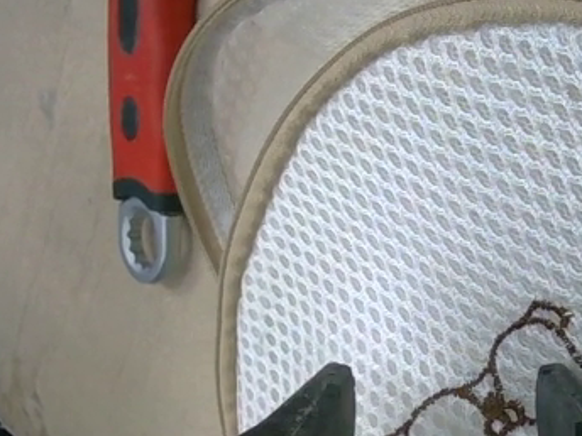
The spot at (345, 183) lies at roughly 16.8 centimetres from the camera.
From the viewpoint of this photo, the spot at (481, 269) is 14.4 centimetres away.
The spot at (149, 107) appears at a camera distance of 25.4 centimetres.
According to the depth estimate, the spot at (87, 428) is 34.4 centimetres from the camera.
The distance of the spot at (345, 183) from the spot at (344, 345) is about 3.8 centimetres.
